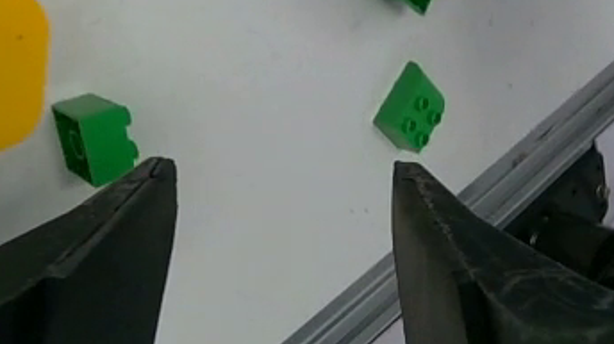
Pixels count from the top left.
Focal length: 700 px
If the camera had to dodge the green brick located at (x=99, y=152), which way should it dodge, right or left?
Right.
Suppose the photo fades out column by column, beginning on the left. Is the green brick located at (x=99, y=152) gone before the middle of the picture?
Yes.
